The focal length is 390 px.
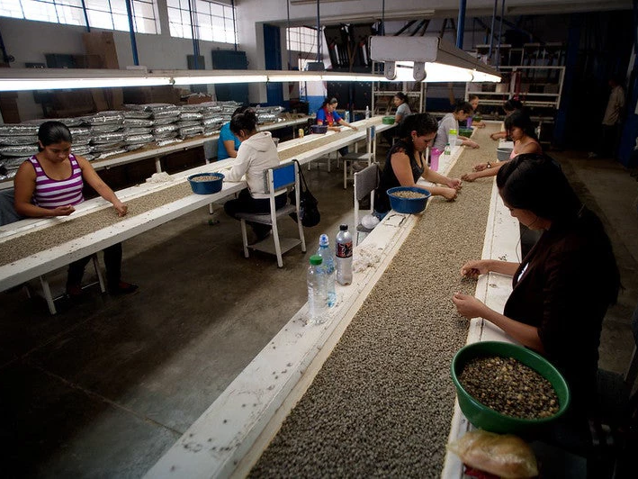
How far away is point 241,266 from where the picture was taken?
152 inches

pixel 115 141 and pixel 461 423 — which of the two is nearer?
pixel 461 423

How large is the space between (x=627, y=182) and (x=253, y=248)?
6648mm

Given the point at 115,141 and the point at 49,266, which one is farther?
the point at 115,141

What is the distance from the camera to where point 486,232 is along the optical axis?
7.59 feet

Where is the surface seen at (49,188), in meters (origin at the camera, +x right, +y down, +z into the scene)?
(-1.93, -0.36, 2.73)

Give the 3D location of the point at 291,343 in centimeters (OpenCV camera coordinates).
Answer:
(-10, 36, 134)

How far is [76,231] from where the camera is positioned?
96.9 inches

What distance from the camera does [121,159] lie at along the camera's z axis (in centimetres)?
510

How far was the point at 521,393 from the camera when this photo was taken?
1.03 metres

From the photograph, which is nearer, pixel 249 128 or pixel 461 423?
pixel 461 423

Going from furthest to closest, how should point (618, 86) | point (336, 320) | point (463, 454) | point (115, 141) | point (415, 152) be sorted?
point (618, 86)
point (115, 141)
point (415, 152)
point (336, 320)
point (463, 454)

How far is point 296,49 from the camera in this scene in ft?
48.3

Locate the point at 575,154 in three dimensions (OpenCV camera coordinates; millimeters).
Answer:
(5960, -1980, 9316)

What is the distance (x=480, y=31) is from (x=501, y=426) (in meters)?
14.8

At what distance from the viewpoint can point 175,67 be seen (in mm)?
9561

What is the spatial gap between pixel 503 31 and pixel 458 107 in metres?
8.68

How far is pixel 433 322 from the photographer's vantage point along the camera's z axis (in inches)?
57.7

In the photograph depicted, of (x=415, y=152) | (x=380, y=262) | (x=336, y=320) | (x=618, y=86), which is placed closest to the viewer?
(x=336, y=320)

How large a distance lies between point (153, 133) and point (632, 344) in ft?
19.7

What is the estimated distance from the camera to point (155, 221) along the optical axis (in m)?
2.73

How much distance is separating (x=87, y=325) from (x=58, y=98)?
601cm

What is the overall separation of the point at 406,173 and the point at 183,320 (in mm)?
2032
